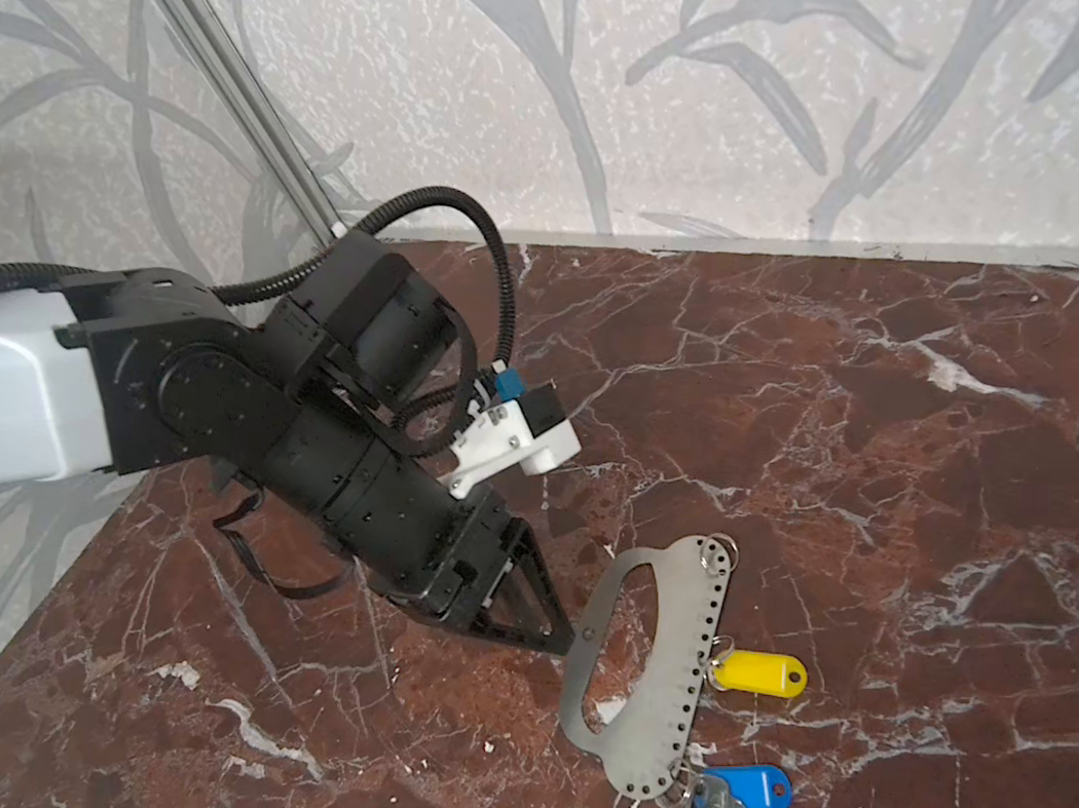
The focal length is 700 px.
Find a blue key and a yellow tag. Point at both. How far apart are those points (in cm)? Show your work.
Blue key: pixel (759, 786), depth: about 35.3 cm
Yellow tag: pixel (746, 670), depth: about 38.5 cm
Difference in the image plane: about 4.6 cm
Depth difference = 38.5 - 35.3 = 3.2 cm
Total distance = sqrt(difference in the image plane^2 + depth difference^2) = sqrt(4.6^2 + 3.2^2) = 5.6 cm
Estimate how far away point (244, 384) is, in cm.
28.3
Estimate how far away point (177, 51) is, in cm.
71.8
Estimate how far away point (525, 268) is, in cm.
67.7
